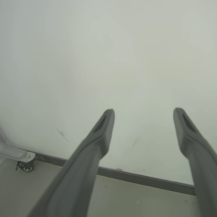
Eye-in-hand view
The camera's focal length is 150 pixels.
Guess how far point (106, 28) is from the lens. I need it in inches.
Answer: 11.5 inches
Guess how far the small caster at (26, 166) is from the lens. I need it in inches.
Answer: 25.0 inches
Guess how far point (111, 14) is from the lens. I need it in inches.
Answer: 10.8 inches
